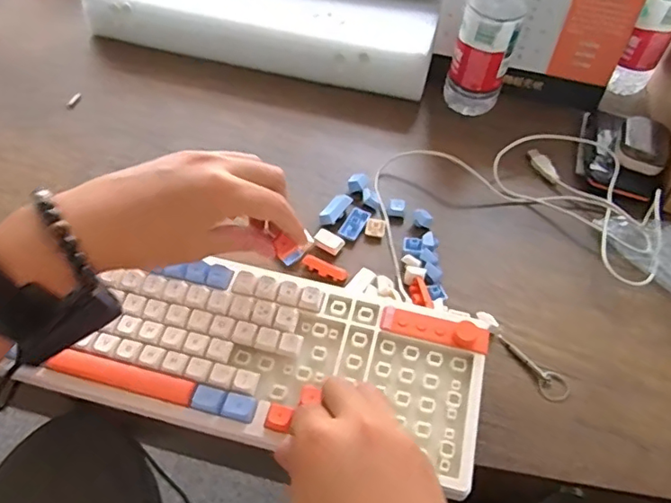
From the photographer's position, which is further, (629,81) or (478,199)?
(629,81)

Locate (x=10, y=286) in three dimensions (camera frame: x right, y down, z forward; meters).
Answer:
(-0.192, 0.020, 0.324)

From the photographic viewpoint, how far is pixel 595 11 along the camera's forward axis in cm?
61.0

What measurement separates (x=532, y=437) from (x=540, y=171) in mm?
309

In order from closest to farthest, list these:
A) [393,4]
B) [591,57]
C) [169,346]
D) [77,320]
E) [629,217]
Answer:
1. [77,320]
2. [169,346]
3. [629,217]
4. [591,57]
5. [393,4]

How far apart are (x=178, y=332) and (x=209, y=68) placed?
423mm

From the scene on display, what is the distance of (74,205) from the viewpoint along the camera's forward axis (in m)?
0.343

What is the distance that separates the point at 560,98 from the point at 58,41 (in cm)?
65.6

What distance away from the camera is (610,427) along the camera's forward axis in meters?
0.441

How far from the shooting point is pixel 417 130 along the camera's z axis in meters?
0.663

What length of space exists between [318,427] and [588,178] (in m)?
0.449

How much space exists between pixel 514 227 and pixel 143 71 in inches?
19.63

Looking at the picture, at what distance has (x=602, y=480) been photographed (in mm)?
416

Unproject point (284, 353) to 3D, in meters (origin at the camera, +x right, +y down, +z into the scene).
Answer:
(-0.040, 0.081, 0.433)

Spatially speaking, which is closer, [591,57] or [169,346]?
[169,346]

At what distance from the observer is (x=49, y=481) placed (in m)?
0.679

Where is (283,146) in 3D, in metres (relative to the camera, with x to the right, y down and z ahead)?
(-0.059, -0.119, 0.621)

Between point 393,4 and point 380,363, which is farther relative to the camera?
point 393,4

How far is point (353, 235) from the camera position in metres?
0.540

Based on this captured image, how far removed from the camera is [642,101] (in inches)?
27.75

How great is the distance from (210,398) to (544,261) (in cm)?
34.5

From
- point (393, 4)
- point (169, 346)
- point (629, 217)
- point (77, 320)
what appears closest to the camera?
point (77, 320)

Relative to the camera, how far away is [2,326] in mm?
330
